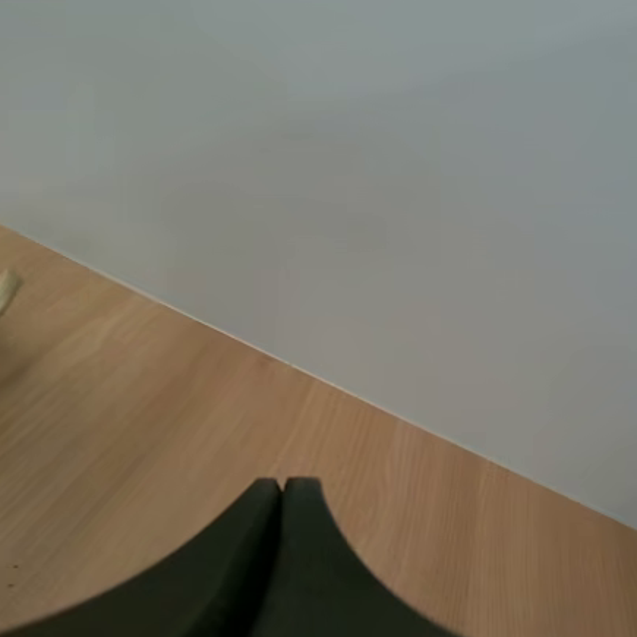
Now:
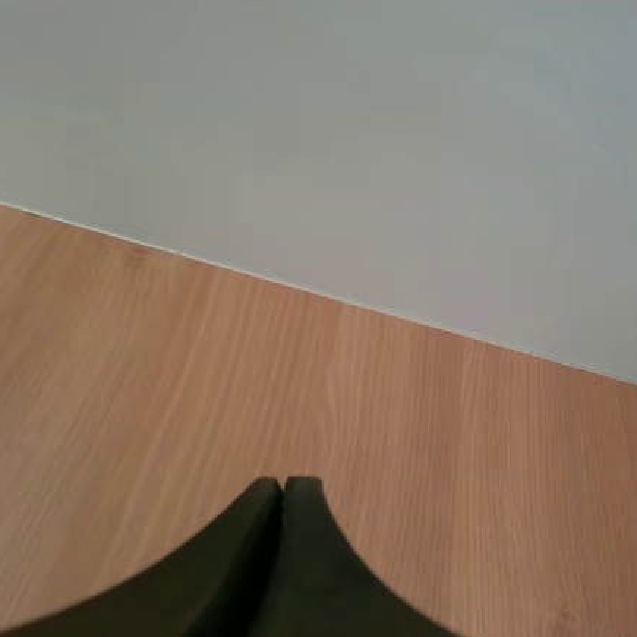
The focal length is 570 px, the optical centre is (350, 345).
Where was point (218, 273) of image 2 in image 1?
[316, 383]
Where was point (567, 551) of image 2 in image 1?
[552, 616]
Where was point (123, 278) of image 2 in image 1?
[254, 374]
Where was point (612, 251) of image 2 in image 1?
[590, 401]
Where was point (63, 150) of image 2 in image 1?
[242, 285]
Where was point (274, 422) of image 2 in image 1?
[348, 482]
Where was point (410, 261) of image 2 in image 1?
[452, 392]
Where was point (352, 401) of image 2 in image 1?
[401, 482]
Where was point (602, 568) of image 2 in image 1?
[579, 634]
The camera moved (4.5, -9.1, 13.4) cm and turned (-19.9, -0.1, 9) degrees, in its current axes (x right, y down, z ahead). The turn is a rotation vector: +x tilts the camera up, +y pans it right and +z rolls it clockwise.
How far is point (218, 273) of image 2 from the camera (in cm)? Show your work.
Match in image 1: (316, 383)
Lens distortion: small
Without the rotation = (316, 383) rotated by (19.9, 0.1, -9) degrees = (306, 187)
Shift in x = 306 - 218 = 88 px
Pixels from centre = 306 - 350 = -44 px
Depth = (focal length · move right - pixels from centre · move ahead) / shift = (570 · 4.5 - (-44) · 13.4) / 88 = (2565 - (-589.6)) / 88 = 3154.6 / 88 = 35.8 cm
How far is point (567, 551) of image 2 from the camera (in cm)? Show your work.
Match in image 1: (552, 616)
Lens distortion: small
Without the rotation = (552, 616) rotated by (19.9, 0.1, -9) degrees = (558, 370)
Shift in y = 370 - 551 = -181 px
Pixels from centre = 370 - 345 = 25 px
Depth = (focal length · move down - pixels from centre · move ahead) / shift = (570 · (-9.1) - 25 · 13.4) / (-181) = (-5187 - 335) / (-181) = -5522 / (-181) = 30.5 cm
